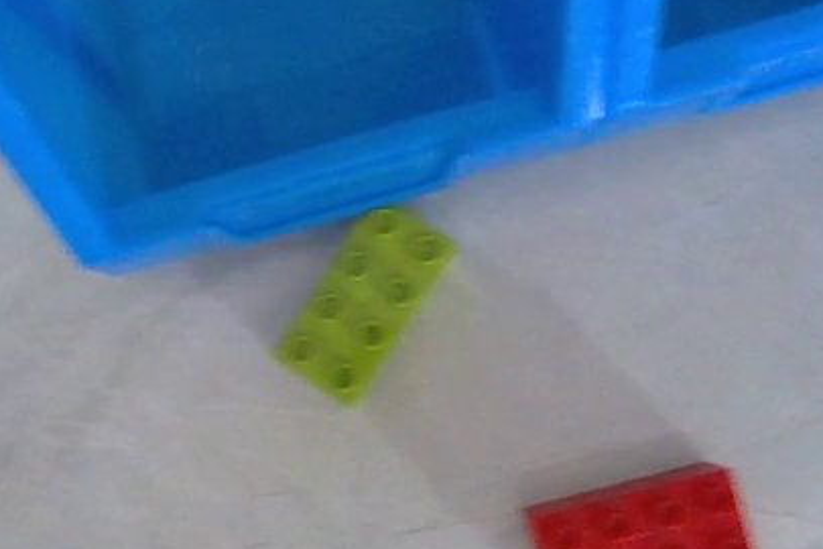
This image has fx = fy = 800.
### For a narrow frame that holds only half the photo, left or right, which half should go in so the red lego @ x=643, y=533 is excluded?
1: left
2: right
1

### Suppose someone exchanges the positions of the green lego @ x=364, y=303 and the red lego @ x=643, y=533; where would the green lego @ x=364, y=303 sit relative to the red lego @ x=643, y=533 in the photo, right or left?
1: left
2: right
2

